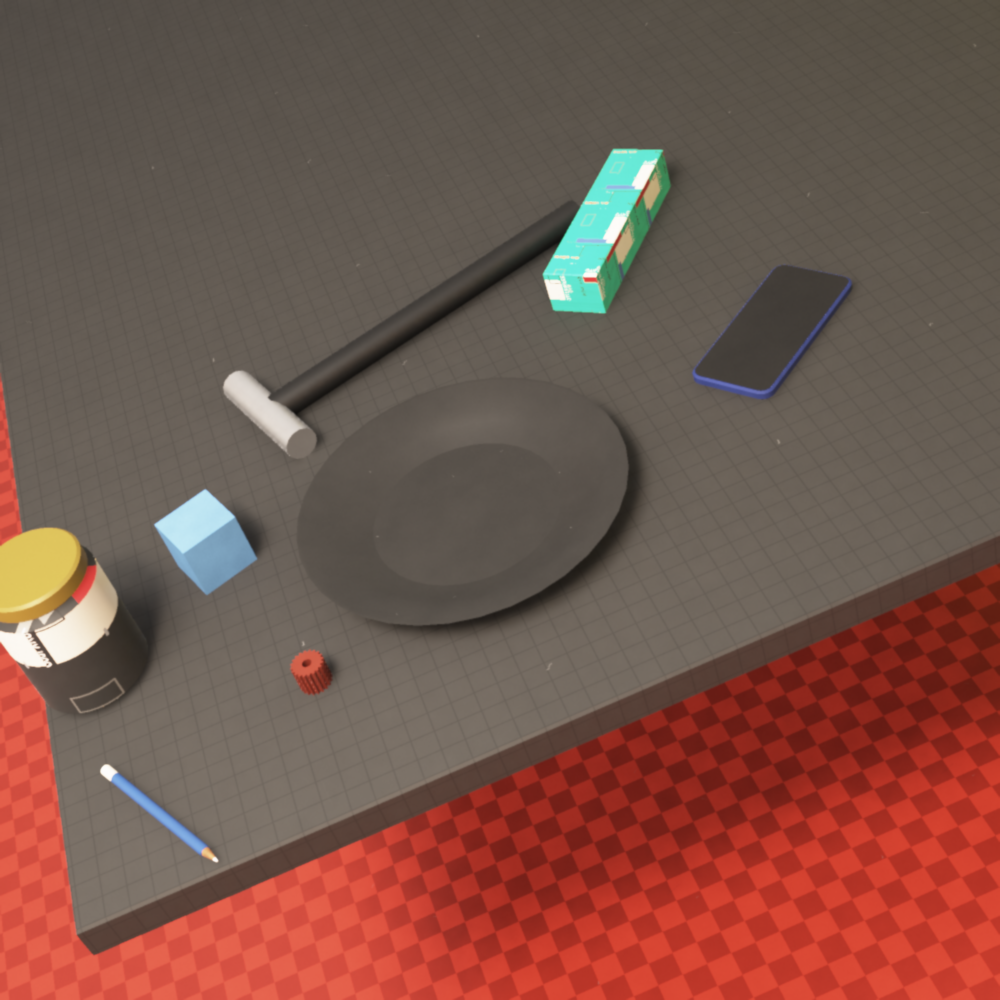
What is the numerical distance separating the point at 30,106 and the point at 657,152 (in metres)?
0.83

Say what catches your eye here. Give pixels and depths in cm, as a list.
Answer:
- hammer (387,336): 131.5 cm
- block (206,541): 116.0 cm

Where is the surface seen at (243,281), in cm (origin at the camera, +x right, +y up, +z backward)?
(-23.4, 19.9, -146.5)

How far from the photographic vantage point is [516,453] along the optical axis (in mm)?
1199

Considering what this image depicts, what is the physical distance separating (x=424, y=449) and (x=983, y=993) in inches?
31.69

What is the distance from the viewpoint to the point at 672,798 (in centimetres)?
179.9

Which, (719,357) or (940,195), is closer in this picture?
(719,357)

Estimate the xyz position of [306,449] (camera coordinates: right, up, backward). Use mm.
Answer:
(-152, 40, -1263)

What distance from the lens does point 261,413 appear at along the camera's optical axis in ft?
4.20

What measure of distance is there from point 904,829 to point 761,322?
713mm

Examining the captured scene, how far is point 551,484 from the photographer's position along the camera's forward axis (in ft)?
3.83

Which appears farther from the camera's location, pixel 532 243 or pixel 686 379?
pixel 532 243

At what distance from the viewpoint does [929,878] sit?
1.65 metres

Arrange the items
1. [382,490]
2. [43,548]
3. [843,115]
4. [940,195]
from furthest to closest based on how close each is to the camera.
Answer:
[843,115], [940,195], [382,490], [43,548]

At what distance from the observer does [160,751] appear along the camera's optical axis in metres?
1.08

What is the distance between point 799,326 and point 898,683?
74.1 cm

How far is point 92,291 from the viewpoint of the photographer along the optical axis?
151.9cm

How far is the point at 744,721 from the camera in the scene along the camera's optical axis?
1.85 meters
